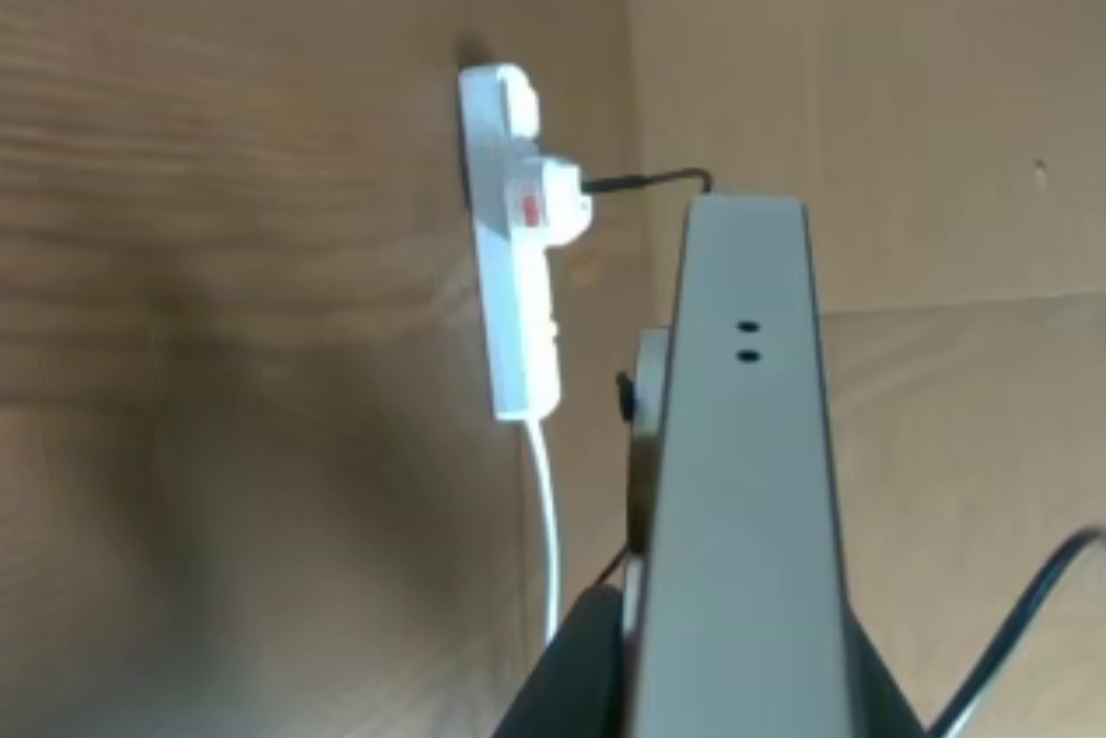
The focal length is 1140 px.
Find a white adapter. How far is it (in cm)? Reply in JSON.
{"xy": [526, 197], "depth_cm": 64.0}
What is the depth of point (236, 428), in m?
0.414
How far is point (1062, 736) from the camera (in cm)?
102.7
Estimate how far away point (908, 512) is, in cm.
104.6
